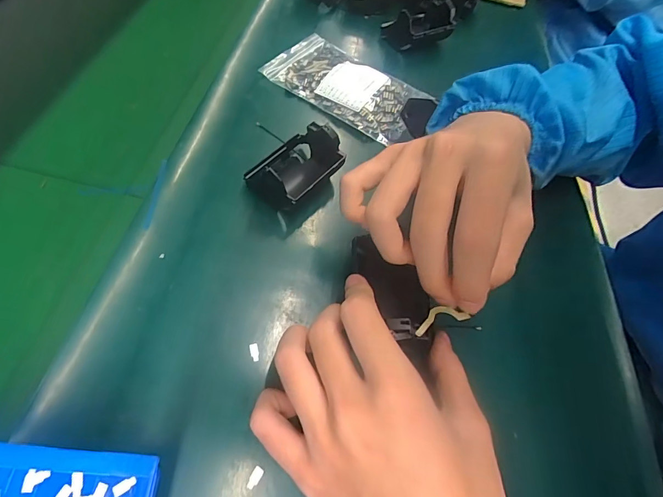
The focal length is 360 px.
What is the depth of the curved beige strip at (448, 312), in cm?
20.6
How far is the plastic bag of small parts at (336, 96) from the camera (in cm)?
36.2
